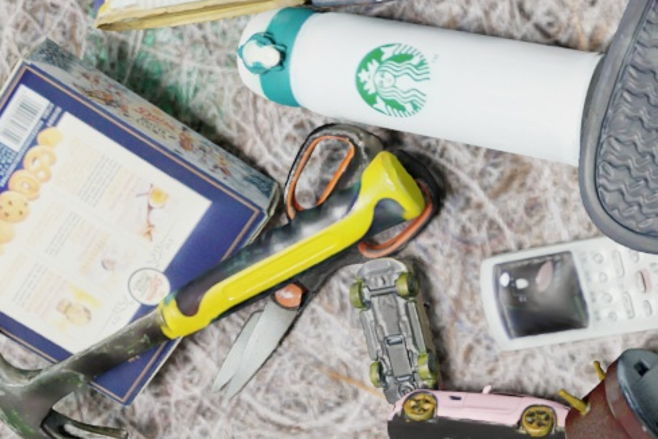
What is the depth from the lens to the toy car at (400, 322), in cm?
76.2
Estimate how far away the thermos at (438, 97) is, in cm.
73.2
